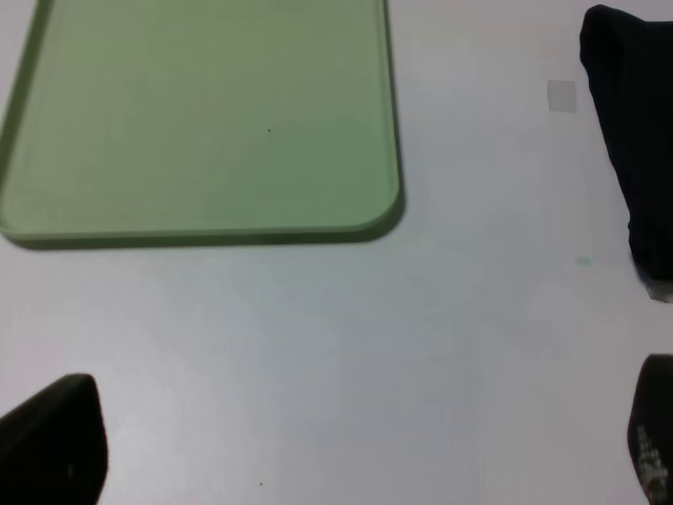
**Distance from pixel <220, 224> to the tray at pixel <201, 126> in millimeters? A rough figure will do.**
79 mm.

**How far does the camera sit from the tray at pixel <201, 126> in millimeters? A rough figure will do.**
432 mm.

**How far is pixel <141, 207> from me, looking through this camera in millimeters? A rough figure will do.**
401 mm.

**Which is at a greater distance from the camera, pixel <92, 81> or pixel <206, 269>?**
Pixel <92, 81>.

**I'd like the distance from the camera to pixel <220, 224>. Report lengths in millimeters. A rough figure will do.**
395 mm.

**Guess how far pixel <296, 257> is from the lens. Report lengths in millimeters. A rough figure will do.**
388 mm.

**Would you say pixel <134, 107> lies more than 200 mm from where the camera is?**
Yes.

